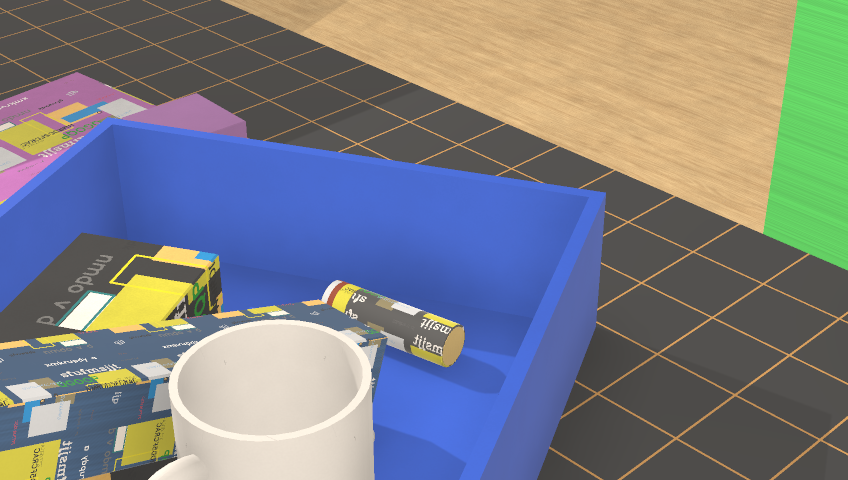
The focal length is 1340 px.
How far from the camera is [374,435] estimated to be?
0.567 metres

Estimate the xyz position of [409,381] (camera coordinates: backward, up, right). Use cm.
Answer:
(-61.4, -6.5, -0.7)

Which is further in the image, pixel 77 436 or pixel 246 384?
pixel 246 384

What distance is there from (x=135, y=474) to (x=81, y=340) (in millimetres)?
70

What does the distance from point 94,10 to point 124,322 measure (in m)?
0.548

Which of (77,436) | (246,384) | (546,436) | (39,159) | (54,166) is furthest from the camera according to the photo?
(39,159)

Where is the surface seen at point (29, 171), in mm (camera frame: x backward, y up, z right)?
(-734, 38, -216)

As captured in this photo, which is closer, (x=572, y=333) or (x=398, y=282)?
(x=572, y=333)

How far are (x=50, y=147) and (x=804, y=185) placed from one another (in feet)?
4.479

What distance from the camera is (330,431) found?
0.438 metres

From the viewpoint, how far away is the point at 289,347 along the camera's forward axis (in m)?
0.491

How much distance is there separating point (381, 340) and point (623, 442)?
0.115 meters

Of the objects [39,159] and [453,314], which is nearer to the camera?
[453,314]

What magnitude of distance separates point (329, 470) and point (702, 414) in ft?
0.714

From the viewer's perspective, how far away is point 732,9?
3.019m

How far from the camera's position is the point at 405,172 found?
2.098 feet

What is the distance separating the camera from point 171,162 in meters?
0.681

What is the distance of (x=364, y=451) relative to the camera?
1.508 ft

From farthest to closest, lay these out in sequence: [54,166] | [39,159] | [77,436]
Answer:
[39,159] → [54,166] → [77,436]

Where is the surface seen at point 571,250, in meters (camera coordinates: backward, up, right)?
(-0.574, -0.004, 0.063)

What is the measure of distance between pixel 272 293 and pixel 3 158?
0.187 metres

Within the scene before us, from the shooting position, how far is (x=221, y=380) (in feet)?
1.604

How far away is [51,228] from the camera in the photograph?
64.2 cm
